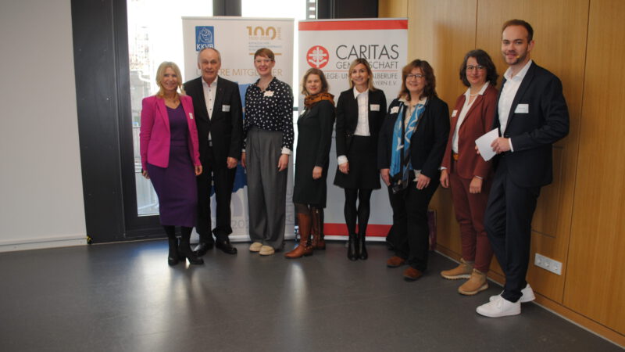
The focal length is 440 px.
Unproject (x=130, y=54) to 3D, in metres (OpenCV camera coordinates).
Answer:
(-1.78, -1.18, 4.30)

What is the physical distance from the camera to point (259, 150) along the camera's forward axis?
3.85m

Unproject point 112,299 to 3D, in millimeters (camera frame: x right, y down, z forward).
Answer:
(-1363, 840, 3012)

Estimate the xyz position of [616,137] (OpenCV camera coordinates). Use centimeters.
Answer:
(162, -21, 235)

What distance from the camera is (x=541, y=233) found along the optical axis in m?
2.86

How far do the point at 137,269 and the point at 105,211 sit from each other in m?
1.05

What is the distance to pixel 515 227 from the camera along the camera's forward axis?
2.62 metres

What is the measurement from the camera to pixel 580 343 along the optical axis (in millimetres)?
2430

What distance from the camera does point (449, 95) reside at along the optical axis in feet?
12.4

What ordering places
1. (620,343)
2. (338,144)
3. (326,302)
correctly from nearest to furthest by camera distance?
(620,343), (326,302), (338,144)

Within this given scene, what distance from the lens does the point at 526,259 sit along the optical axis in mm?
2656

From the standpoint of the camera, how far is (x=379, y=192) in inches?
172

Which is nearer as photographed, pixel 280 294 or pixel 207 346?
pixel 207 346

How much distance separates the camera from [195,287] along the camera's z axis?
320 centimetres

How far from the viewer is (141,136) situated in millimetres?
3451

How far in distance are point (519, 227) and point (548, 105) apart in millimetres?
716

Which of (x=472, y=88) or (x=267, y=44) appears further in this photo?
(x=267, y=44)

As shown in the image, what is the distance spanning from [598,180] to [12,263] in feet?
14.5

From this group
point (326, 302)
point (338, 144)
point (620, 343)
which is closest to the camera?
point (620, 343)

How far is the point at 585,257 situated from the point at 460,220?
87 centimetres

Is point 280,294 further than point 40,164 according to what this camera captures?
No

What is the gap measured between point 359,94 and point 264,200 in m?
1.27

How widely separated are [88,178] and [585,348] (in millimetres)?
4201
